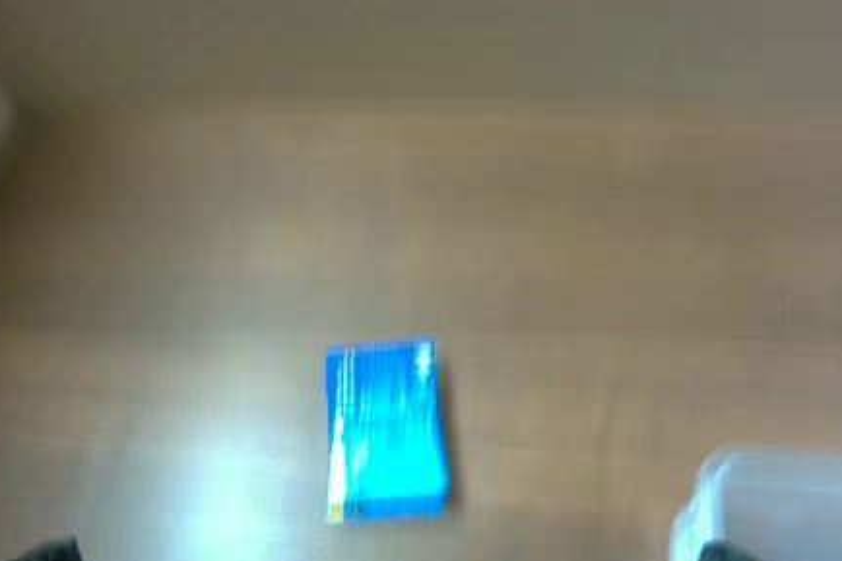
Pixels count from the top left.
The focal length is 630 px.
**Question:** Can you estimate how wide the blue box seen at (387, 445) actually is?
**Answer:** Something like 3.2 inches.

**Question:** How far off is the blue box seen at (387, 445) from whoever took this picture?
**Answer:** I'd estimate 17.1 inches.

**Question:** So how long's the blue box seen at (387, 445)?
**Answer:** I'd say 5.0 inches.

